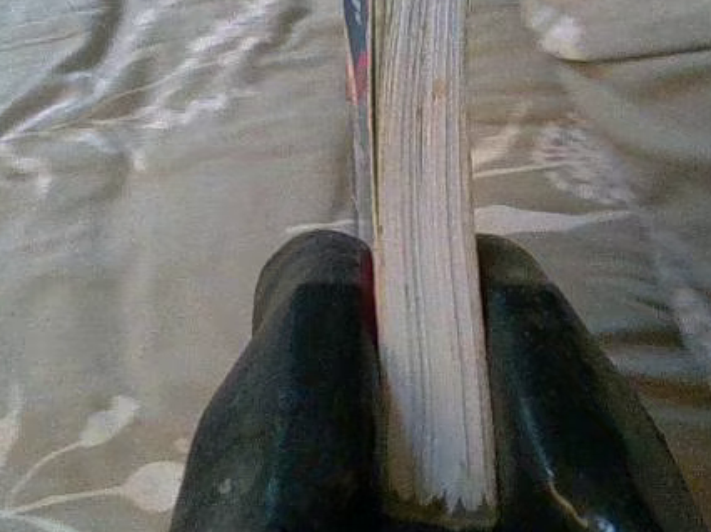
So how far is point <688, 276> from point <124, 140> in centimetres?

The vector from point <688, 276> to point <124, 140> has a length of 30.6 centimetres.

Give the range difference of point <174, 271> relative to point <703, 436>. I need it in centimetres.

The extra depth of point <174, 271> over point <703, 436> is 6.4 centimetres.

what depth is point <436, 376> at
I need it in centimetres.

The depth of point <436, 376> is 6.7 centimetres.

